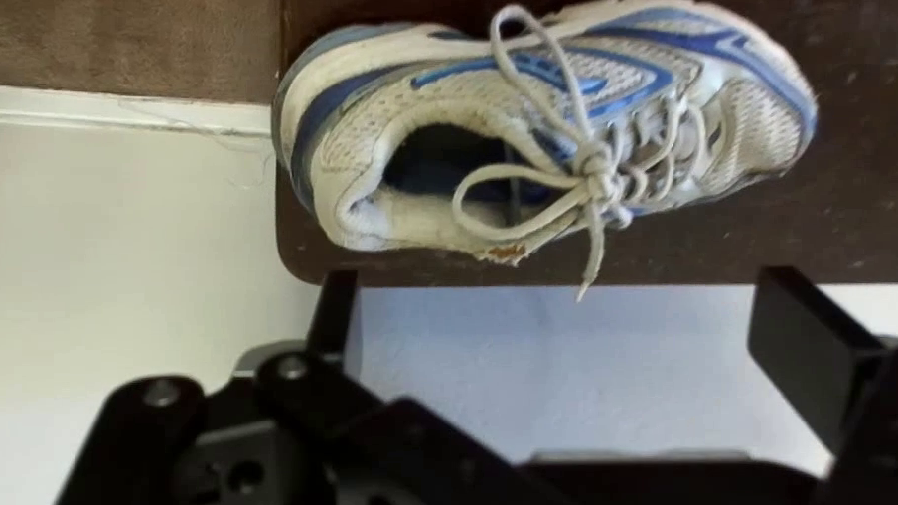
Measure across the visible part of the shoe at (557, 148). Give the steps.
Physical span ≈ 25.9 cm
Opposite edges: (287, 171), (813, 128)
Apparent span = √((813 - 287)² + (171 - 128)²) = 528 px
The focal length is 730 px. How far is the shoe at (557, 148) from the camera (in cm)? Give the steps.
Depth = focal length · physical span / apparent span = 730 · 25.9 / 528 = 35.8 cm
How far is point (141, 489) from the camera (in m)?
0.089
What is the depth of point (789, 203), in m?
0.456
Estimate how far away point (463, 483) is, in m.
0.084
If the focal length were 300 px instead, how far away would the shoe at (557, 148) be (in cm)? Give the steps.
Depth = focal length · physical span / apparent span = 300 · 25.9 / 528 = 14.7 cm
